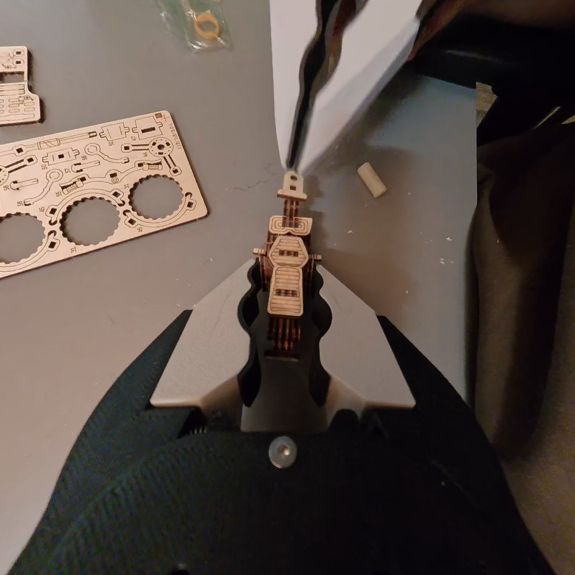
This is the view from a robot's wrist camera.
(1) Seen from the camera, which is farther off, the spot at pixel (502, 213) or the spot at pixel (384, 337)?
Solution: the spot at pixel (502, 213)
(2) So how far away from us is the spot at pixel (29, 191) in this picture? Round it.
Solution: approx. 15 centimetres
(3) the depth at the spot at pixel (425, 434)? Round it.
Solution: approx. 6 centimetres
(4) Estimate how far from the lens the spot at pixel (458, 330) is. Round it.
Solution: approx. 16 centimetres
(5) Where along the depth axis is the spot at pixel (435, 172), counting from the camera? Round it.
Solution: approx. 19 centimetres
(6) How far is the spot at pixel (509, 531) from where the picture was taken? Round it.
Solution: approx. 4 centimetres
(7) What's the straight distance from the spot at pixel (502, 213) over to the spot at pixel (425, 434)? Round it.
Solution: approx. 19 centimetres
